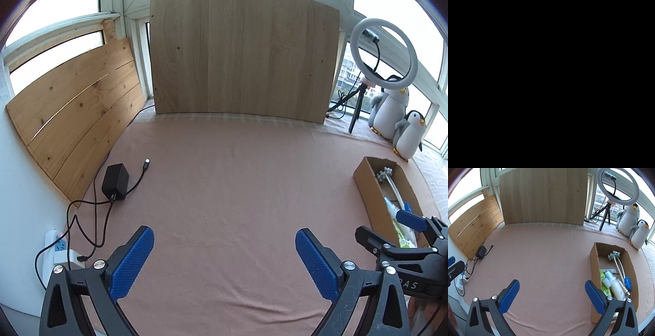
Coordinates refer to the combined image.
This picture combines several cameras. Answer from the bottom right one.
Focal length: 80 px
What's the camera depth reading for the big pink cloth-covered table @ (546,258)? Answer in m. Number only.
0.296
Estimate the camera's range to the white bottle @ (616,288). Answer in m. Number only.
0.167
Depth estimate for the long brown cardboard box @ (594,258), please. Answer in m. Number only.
0.236
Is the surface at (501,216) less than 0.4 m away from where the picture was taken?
no
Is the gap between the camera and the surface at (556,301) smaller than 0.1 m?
no
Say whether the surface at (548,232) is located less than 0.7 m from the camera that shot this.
yes
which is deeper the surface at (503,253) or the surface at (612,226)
surface at (612,226)
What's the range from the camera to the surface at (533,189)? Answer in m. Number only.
0.320
